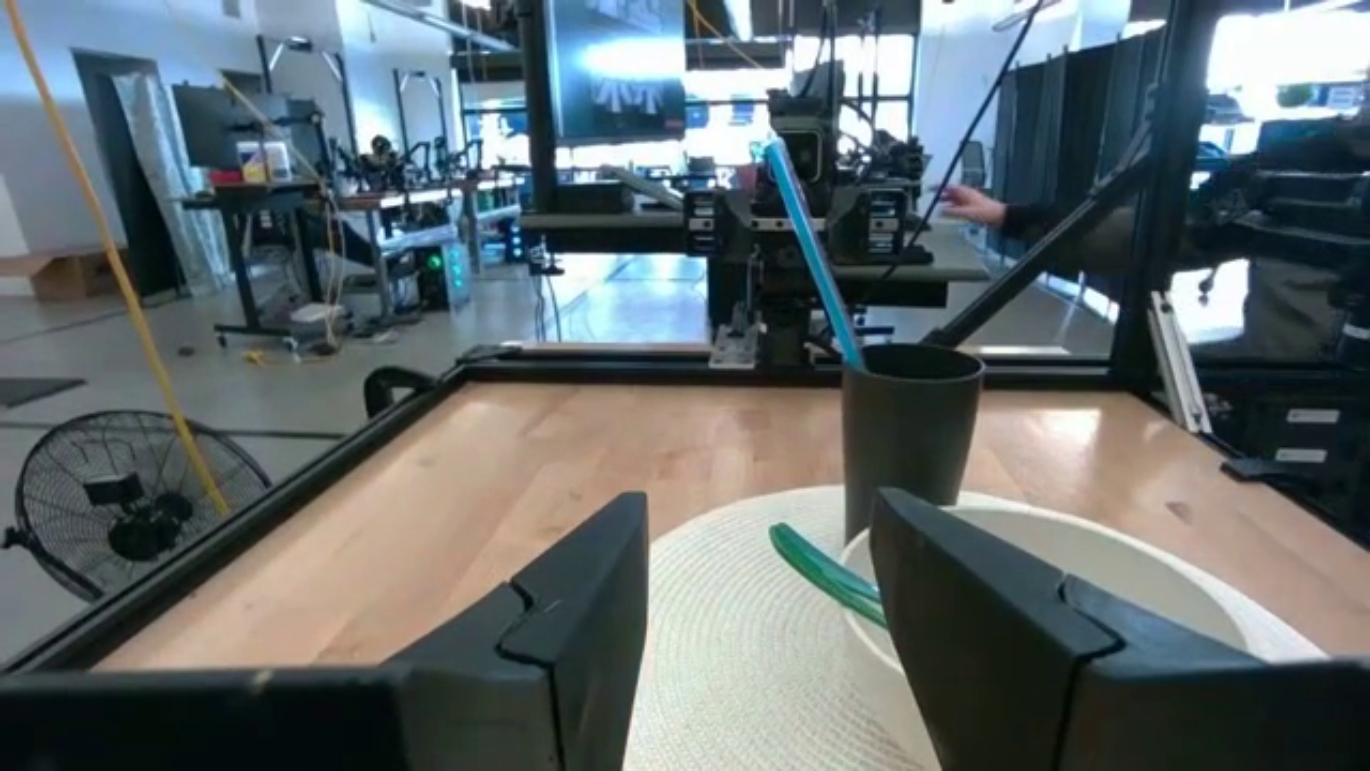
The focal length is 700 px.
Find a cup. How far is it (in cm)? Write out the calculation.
Location: (910, 397)
Endpoints: (844, 443), (970, 443)
Size in the image = 970 - 844 = 126 px
True size ≈ 6.7 cm
Distance from the camera = focal length · true size / size in the image = 700 · 6.7 / 126 = 37.2 cm
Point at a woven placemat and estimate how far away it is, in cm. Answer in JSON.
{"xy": [750, 705], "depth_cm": 31.8}
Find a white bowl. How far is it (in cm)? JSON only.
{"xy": [1139, 570], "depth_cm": 30.4}
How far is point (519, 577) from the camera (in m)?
0.077
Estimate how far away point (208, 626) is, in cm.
38.1
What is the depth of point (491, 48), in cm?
516.4
